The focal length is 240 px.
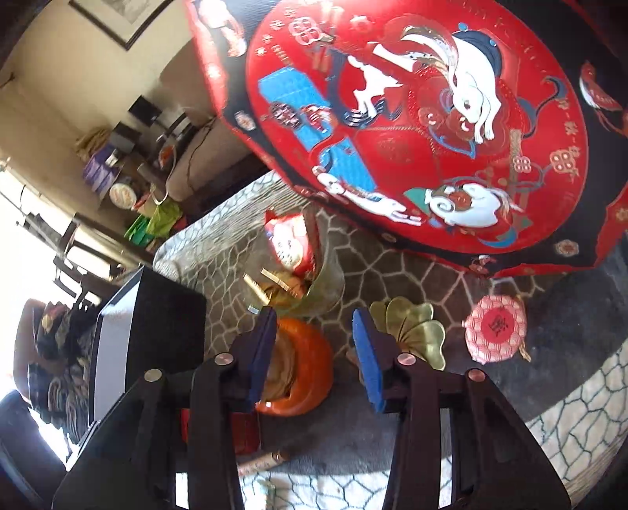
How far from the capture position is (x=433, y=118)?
0.237 ft

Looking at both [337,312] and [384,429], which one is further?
[337,312]

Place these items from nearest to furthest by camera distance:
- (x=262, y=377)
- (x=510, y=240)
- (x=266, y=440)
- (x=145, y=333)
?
1. (x=262, y=377)
2. (x=510, y=240)
3. (x=266, y=440)
4. (x=145, y=333)

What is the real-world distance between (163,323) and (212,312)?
0.082 metres

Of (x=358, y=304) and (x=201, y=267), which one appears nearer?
(x=358, y=304)

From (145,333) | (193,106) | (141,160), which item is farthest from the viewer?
(141,160)

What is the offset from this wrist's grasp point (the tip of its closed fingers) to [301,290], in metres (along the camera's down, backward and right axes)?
(-0.009, -0.054, -0.009)

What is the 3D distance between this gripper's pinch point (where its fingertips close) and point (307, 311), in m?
0.078

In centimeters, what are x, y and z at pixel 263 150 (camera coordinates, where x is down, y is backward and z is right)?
(-7.8, -17.1, -3.7)

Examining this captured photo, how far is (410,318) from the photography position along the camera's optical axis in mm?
184

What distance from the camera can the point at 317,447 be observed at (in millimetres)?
169

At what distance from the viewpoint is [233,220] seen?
0.416 meters

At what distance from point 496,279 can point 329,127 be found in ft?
0.566

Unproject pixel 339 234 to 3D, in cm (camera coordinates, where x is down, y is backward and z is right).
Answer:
(-2.2, -27.0, 3.0)

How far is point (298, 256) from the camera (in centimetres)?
19.0

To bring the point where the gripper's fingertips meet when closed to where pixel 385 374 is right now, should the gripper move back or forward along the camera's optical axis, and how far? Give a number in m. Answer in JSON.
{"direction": "back", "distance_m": 0.058}

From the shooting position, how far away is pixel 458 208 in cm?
11.1

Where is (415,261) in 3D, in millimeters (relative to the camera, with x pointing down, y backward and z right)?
(7, -208, 93)

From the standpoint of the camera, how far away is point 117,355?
1.281 ft

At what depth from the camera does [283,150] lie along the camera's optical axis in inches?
6.15

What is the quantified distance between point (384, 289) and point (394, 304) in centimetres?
2.0

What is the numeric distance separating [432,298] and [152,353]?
0.311 metres

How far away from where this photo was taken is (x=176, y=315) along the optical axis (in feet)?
0.954

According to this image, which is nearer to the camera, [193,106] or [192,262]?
[192,262]

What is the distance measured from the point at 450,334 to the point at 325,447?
14.7 centimetres

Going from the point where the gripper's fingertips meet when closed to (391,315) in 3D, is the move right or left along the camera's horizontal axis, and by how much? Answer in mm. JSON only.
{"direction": "right", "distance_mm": 66}

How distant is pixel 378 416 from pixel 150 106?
1.817 meters
